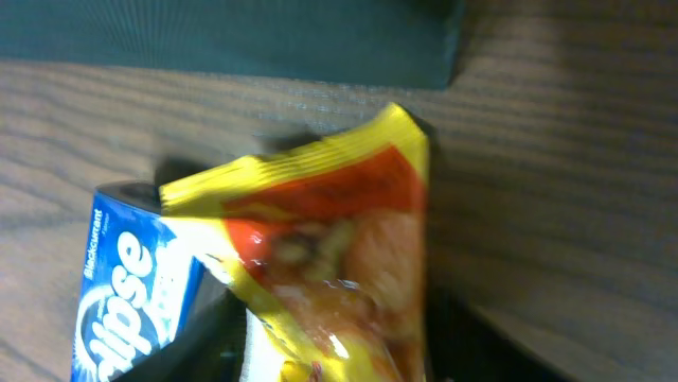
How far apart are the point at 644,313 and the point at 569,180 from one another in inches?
1.44

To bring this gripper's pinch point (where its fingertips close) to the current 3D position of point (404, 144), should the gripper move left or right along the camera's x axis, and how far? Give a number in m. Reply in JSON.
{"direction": "right", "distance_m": 0.018}

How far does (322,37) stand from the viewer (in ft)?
0.32

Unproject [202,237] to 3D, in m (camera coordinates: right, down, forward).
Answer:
(-0.029, 0.010, 0.075)

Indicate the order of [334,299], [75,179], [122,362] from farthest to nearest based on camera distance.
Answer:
1. [75,179]
2. [122,362]
3. [334,299]

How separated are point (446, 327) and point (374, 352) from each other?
0.71 inches

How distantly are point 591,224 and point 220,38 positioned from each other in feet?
0.38

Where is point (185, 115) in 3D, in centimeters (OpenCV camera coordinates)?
(-4.9, -2.4, 11.2)

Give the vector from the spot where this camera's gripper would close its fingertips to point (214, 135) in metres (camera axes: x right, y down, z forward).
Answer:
(-0.039, -0.052, 0.015)

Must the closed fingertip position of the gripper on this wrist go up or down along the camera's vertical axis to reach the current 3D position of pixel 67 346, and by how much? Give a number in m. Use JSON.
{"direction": "down", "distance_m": 0.029}

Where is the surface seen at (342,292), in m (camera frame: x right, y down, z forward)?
(0.002, 0.022, 0.075)

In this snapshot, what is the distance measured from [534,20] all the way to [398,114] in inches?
1.53

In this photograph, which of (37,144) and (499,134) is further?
(37,144)

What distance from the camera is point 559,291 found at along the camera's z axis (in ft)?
0.29

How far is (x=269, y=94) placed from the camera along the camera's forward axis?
10.4 centimetres

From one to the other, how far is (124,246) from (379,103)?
3.19 inches

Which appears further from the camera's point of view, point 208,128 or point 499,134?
point 208,128

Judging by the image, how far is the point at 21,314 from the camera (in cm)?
14.5

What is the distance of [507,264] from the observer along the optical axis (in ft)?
0.30

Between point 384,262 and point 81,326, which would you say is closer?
point 384,262

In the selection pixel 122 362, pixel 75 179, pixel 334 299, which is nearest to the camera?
pixel 334 299

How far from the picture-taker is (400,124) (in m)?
0.09

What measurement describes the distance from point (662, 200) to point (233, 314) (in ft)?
0.35

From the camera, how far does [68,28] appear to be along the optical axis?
119 millimetres

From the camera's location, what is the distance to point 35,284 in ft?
0.46

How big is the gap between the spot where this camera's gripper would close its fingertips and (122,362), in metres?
0.07

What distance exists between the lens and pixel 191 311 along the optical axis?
0.10 m
